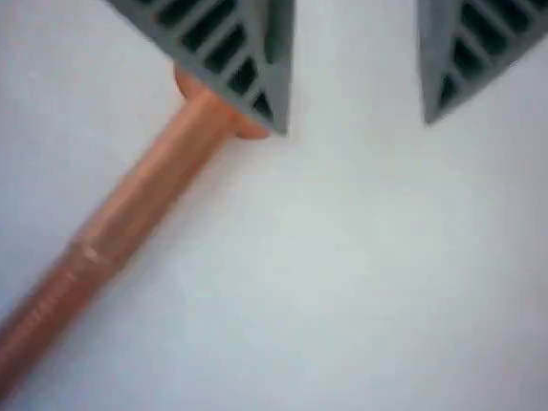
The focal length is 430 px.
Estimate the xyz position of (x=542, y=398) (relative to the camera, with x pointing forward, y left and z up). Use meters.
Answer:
(0.184, -0.112, -0.080)

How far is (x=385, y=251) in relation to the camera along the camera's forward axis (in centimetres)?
17.4

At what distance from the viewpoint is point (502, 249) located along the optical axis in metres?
0.168

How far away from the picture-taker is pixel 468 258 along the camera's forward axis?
6.70 inches

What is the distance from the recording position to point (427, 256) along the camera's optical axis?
6.78 inches

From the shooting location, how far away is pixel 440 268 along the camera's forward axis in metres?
0.173

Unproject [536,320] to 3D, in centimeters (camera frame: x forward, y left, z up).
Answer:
(17.4, -10.2, -4.5)

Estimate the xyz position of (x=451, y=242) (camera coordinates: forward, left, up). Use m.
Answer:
(0.169, -0.068, -0.014)

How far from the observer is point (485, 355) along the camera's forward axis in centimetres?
18.1

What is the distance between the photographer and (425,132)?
15.8cm

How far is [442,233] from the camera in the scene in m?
0.169

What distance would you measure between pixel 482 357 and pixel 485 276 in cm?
3.7

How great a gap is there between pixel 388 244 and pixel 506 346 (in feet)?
0.209

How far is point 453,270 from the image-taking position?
0.565 ft
